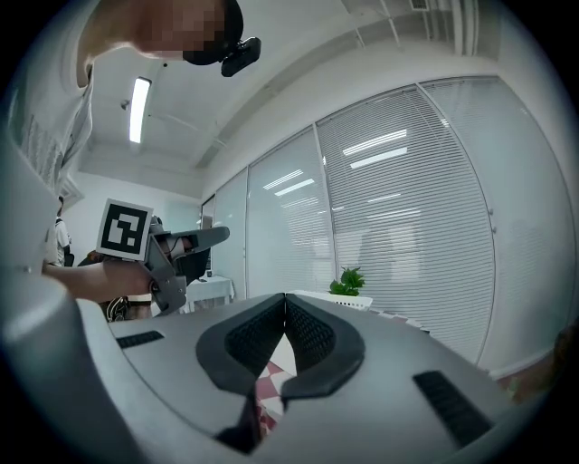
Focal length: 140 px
Now find how far the surface at [385, 196] is from the potted plant at [346, 284].
A) 24.8 inches
B) 15.4 inches
C) 9.5 inches
Answer: A
Now find how far the surface at [255, 125] is from the surface at [406, 253].
A) 862.3 inches
B) 104.9 inches
C) 427.3 inches
D) 211.8 inches
Answer: B
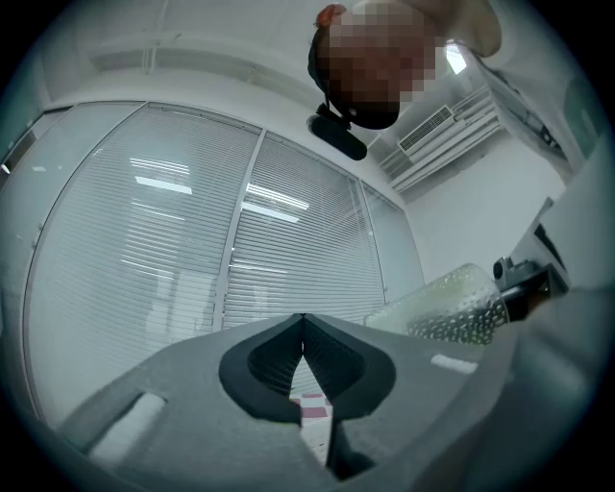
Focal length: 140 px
Now find how far the surface at [181, 233] is from the surface at [294, 125].
A) 232.0 inches
B) 118.5 inches
C) 60.5 inches
D) 454.2 inches
Answer: C
Now find how far the surface at [357, 297] is from the surface at [436, 244].
A) 131.3 inches
B) 68.7 inches
Answer: B
